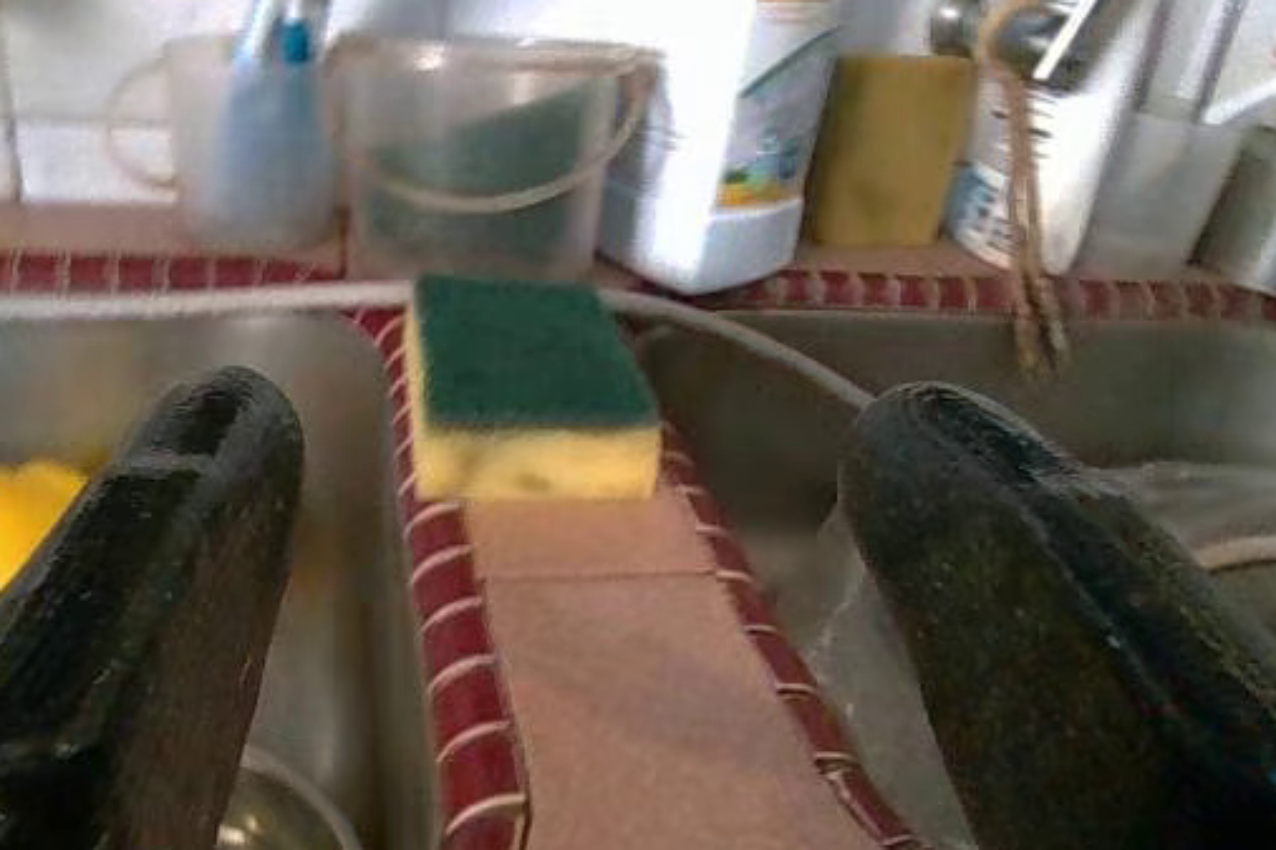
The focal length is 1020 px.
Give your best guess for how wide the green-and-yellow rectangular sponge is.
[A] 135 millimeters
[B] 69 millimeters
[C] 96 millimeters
B
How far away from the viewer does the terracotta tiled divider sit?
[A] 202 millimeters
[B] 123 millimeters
A
